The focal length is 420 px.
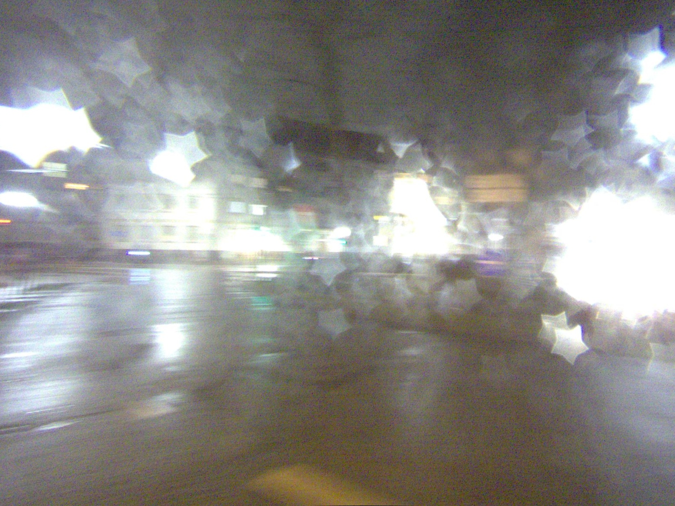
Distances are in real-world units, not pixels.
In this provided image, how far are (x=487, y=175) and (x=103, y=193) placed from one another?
55.6 metres

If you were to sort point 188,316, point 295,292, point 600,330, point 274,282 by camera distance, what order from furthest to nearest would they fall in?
point 274,282
point 295,292
point 188,316
point 600,330

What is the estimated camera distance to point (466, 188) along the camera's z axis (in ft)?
28.3

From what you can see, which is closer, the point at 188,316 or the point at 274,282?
the point at 188,316

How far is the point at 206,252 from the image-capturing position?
143 ft

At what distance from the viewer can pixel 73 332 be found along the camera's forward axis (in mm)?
7431

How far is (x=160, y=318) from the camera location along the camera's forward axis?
873 cm

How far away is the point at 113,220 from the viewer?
4623 centimetres

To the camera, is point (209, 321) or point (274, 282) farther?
point (274, 282)

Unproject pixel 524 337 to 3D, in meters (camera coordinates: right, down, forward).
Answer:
(3.41, 1.49, 7.35)

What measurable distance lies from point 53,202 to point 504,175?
2428 inches

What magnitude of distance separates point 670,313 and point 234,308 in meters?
9.04

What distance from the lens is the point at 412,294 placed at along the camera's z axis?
9.78 m

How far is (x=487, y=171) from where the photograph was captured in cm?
838

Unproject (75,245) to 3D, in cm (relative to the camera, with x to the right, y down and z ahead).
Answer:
(-3295, -85, 5496)

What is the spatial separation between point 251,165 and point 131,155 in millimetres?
12047

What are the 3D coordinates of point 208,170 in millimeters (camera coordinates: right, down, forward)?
(-13162, -8144, 43646)

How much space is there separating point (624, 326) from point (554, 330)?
1.22 m

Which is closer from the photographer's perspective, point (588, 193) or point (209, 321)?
point (209, 321)

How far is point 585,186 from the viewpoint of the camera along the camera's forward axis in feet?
30.8

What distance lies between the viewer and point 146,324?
8052 mm

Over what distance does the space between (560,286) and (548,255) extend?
73 centimetres

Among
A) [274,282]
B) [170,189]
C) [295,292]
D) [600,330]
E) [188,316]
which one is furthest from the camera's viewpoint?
[170,189]
